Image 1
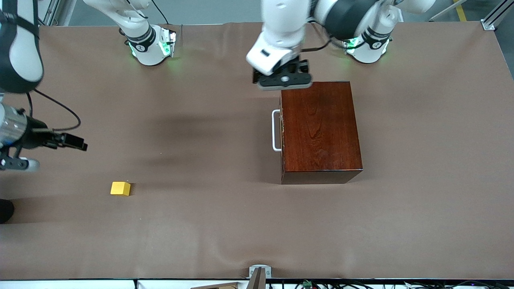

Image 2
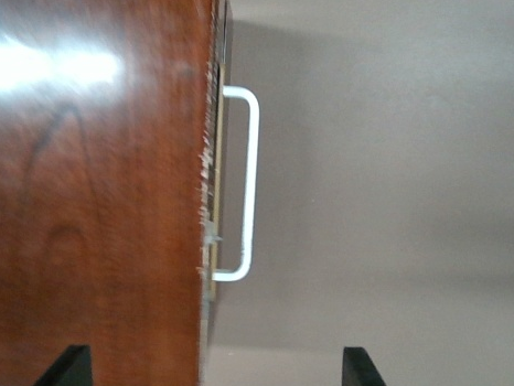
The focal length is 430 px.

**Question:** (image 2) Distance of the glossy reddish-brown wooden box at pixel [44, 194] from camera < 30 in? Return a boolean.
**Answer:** true

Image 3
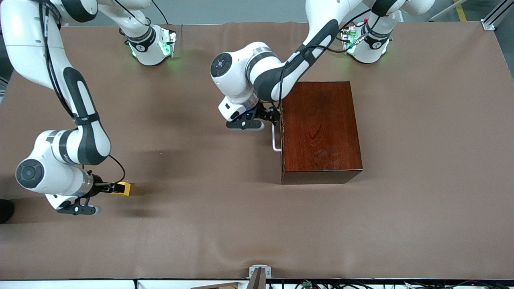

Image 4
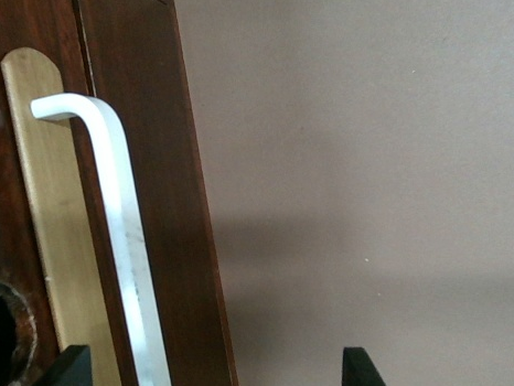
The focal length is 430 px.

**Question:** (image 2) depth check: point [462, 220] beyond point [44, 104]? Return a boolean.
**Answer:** true

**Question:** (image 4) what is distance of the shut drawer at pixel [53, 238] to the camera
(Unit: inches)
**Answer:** about 6.4 in

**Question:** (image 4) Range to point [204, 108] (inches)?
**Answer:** about 12.3 in

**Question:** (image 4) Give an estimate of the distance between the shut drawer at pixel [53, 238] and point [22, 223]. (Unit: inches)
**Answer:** about 0.5 in

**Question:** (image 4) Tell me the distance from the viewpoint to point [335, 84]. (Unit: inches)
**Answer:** about 11.2 in

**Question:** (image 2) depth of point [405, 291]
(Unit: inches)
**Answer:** about 21.2 in

